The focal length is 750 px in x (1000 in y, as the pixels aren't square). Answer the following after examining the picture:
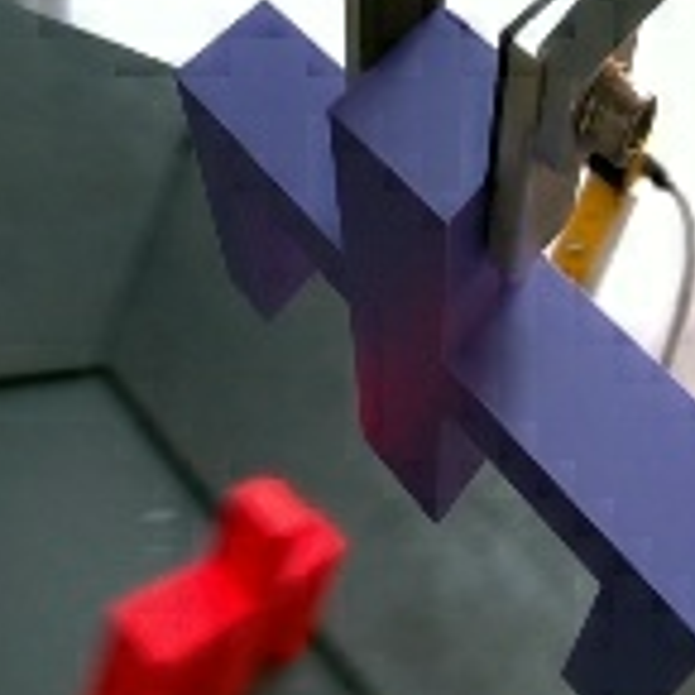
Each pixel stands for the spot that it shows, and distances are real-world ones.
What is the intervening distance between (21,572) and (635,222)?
460 millimetres

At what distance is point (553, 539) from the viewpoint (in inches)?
19.92

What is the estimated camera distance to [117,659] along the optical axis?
34.3cm

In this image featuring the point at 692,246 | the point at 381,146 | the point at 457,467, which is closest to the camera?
the point at 381,146

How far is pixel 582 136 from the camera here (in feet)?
0.365

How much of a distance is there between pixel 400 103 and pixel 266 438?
43.8cm

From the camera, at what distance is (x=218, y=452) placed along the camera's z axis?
0.559 metres

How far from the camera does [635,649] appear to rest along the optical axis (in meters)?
0.151

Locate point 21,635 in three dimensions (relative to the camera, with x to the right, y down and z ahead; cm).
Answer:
(-16.5, 10.9, 39.8)

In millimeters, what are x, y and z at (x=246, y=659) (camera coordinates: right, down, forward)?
(-53, 124, 408)

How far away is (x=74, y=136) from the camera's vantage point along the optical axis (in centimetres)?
58.8

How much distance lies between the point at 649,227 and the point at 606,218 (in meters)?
0.034

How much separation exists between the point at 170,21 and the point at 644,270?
1.833 feet

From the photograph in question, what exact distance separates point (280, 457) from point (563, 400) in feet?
1.371

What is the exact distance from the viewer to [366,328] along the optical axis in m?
0.173

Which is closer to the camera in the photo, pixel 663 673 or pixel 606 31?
pixel 606 31

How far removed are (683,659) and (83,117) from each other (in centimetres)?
55.9

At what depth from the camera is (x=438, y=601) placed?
500 mm

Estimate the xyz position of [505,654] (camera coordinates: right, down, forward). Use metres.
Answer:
(0.102, 0.148, 0.481)

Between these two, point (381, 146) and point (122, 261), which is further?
point (122, 261)

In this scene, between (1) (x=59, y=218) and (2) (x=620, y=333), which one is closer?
(2) (x=620, y=333)

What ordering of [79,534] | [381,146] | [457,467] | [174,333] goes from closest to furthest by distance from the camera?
[381,146]
[457,467]
[79,534]
[174,333]

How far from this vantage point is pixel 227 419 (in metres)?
0.570
